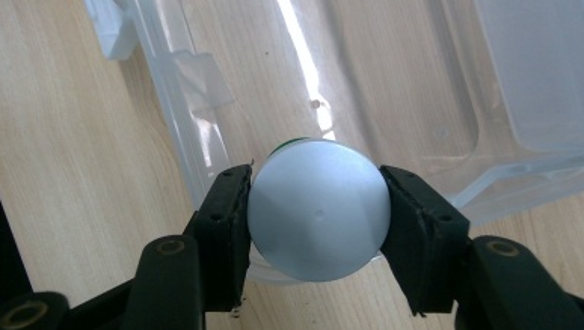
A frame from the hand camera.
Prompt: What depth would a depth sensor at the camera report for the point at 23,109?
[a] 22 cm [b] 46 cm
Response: [a]

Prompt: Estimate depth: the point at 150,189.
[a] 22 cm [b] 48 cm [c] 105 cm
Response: [a]

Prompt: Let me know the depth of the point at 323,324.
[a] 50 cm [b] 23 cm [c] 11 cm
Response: [b]

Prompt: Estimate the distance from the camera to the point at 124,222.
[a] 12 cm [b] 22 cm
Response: [b]

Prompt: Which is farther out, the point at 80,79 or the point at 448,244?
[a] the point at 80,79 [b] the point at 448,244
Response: [a]

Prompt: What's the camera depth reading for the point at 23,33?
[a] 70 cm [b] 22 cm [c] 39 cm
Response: [b]

